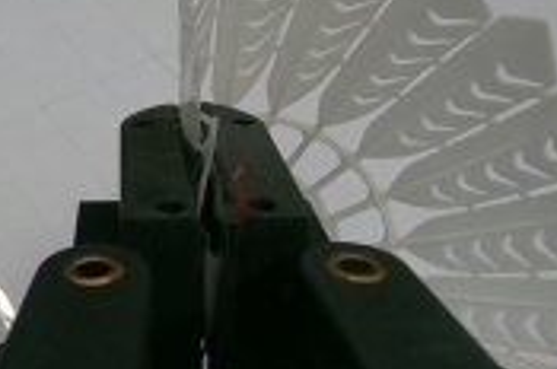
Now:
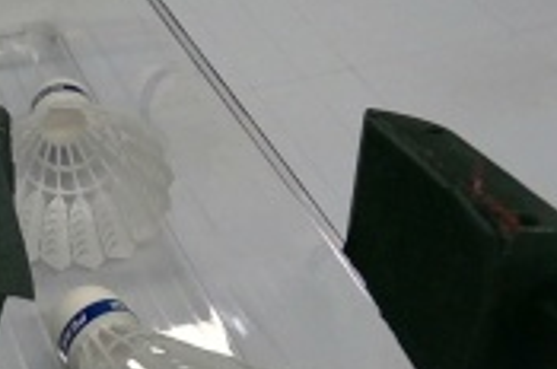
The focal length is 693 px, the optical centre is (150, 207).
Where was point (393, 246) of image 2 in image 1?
on the gripper
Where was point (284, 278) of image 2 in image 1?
out of view
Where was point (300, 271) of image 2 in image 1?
out of view
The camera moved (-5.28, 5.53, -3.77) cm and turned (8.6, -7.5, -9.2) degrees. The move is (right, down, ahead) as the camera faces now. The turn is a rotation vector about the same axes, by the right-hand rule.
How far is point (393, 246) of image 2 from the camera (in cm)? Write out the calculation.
Same point in image 1: it moves with the camera, so can't triangulate
Depth by eye ≈ 9.9 cm
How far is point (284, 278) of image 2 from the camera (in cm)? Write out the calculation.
Same point in image 1: out of view, so can't triangulate
Depth by eye ≈ 21.0 cm
